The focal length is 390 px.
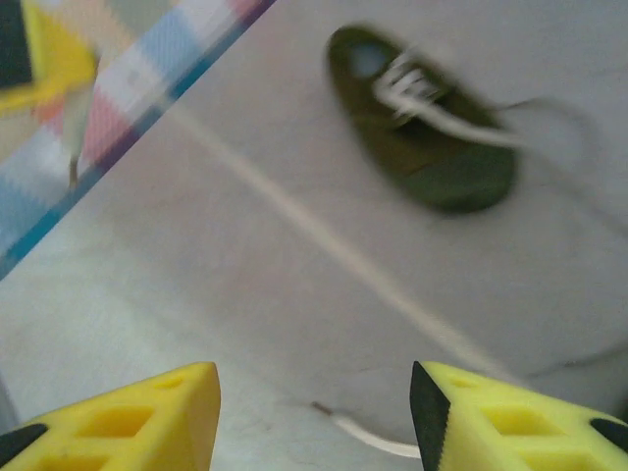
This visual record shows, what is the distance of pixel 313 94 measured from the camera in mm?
466

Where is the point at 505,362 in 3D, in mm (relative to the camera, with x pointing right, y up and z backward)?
(126, -81, -246)

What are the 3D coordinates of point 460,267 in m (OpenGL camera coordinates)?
(0.114, -0.023, -0.289)

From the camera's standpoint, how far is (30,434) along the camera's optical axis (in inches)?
2.43

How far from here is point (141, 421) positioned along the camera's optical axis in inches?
2.84

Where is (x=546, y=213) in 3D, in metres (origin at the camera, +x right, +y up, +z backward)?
(0.178, 0.018, -0.287)

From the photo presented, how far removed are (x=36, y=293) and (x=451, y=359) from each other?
46.3 cm

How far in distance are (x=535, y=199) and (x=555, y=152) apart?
50 millimetres

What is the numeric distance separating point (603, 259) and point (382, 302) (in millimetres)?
152

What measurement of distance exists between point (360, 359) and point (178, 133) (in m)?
0.40

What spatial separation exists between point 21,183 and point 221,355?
1.380 ft

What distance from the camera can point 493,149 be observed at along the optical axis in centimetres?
28.7

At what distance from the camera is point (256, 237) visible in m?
0.38

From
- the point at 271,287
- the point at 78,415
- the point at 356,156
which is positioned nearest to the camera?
the point at 78,415

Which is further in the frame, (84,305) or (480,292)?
(84,305)

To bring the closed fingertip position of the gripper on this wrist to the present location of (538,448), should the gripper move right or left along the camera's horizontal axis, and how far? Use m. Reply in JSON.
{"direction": "right", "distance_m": 0.033}

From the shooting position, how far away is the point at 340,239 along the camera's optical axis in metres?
0.34

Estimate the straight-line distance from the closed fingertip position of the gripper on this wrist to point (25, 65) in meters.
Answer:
0.17

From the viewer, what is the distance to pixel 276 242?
36.5 cm

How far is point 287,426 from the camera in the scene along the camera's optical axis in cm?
27.2

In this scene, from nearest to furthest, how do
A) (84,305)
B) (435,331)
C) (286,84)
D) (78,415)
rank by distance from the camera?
(78,415), (435,331), (84,305), (286,84)

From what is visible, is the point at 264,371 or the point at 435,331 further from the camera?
the point at 264,371

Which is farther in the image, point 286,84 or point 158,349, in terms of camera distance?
point 286,84

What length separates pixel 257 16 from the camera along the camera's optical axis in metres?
0.69

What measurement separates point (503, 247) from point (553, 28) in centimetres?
25.7

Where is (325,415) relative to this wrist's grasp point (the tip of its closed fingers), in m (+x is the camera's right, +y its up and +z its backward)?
(0.010, -0.090, -0.175)

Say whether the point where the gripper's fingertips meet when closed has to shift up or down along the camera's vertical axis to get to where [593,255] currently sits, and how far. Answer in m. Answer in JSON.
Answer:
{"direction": "up", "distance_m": 0.022}
